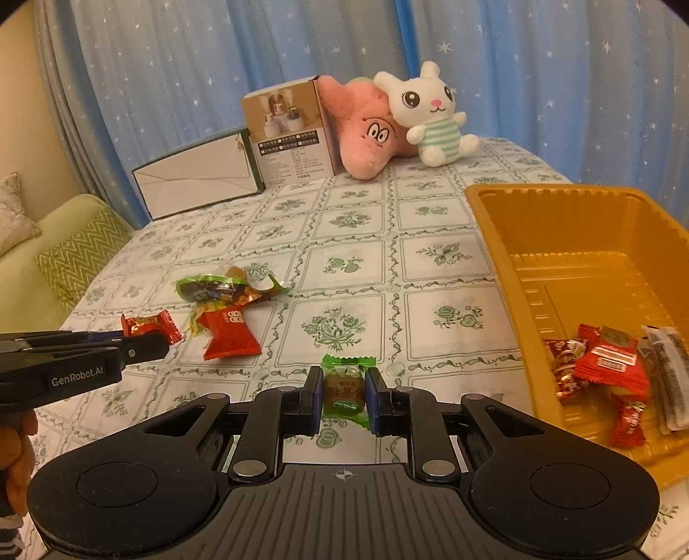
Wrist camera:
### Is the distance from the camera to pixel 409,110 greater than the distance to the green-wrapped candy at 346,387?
Yes

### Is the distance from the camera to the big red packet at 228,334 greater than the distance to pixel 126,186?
No

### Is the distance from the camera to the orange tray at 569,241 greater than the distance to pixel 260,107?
No

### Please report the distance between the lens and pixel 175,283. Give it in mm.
375 millimetres

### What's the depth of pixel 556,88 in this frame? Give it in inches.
19.9 inches

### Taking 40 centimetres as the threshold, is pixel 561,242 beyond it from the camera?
No

